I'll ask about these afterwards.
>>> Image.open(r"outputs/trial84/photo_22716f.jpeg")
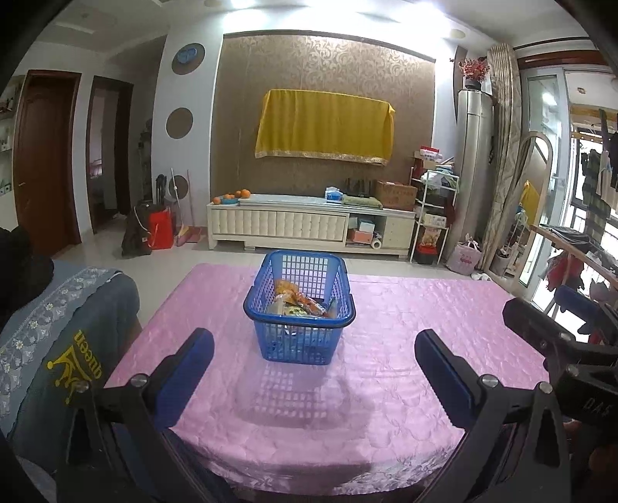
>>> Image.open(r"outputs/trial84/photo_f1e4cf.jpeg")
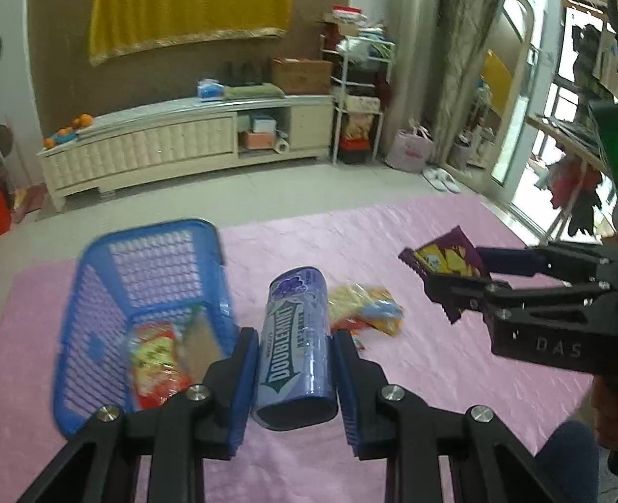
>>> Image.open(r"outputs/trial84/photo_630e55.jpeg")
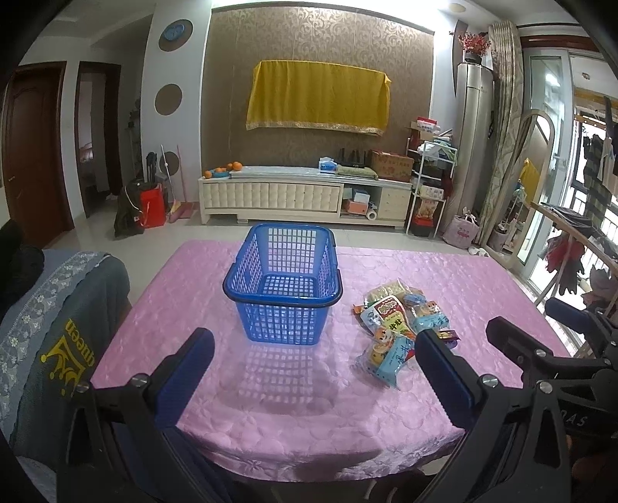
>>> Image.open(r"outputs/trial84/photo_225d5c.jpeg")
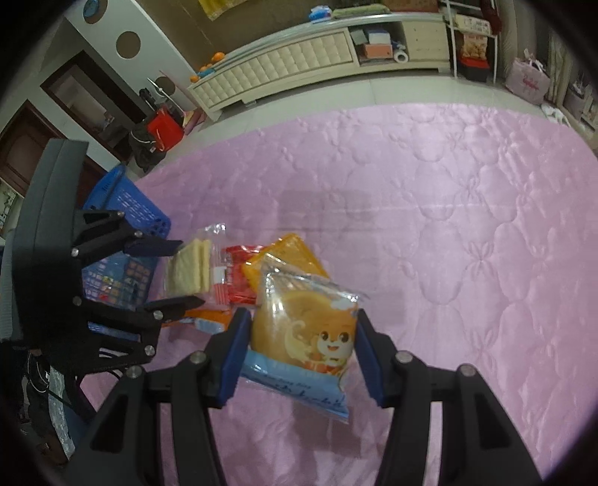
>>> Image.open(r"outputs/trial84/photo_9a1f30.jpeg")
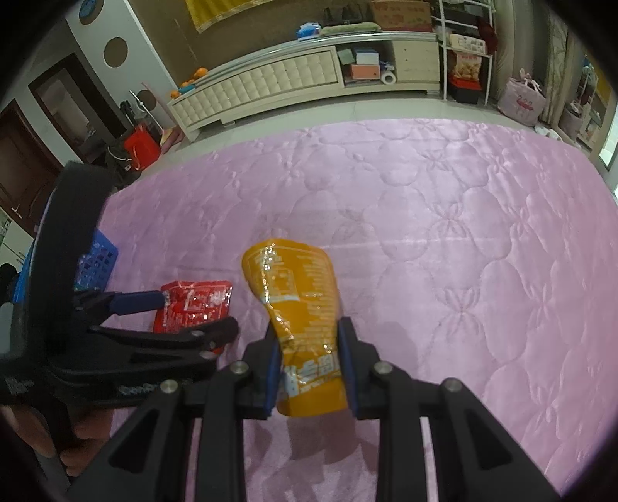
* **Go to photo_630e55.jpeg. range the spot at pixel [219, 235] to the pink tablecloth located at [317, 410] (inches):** 59.9
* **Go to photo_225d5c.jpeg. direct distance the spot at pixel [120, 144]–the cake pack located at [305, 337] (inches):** 172.6
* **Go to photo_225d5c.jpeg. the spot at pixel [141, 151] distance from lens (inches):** 55.1
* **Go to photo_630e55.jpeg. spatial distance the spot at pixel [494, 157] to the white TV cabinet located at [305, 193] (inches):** 66.7
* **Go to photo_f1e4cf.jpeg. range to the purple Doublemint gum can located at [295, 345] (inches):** 3.7
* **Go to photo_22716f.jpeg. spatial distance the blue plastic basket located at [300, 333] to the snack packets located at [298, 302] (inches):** 5.6
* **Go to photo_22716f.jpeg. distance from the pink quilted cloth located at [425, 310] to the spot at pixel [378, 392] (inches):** 12.6
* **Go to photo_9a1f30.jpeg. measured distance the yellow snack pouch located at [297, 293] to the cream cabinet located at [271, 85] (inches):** 54.8
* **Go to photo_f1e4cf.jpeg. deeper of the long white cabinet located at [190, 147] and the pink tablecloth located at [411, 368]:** long white cabinet
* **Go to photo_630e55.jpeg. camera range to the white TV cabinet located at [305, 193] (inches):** 66.7
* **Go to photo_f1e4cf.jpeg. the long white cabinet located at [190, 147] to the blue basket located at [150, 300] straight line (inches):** 49.3
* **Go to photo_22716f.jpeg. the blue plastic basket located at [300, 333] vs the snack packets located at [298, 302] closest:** blue plastic basket
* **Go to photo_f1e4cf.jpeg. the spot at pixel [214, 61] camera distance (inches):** 56.0
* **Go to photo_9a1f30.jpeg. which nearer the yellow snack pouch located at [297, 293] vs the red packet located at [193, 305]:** yellow snack pouch
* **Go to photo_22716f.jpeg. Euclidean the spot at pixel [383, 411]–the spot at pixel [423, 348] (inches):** 11.8
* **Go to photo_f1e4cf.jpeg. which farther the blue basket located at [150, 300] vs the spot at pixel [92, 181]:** spot at pixel [92, 181]
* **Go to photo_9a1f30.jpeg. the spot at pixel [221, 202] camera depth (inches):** 9.4
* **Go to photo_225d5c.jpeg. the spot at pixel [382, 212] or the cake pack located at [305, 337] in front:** cake pack located at [305, 337]
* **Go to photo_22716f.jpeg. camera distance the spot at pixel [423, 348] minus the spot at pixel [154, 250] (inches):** -62.7
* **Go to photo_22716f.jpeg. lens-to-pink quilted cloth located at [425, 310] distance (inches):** 22.9
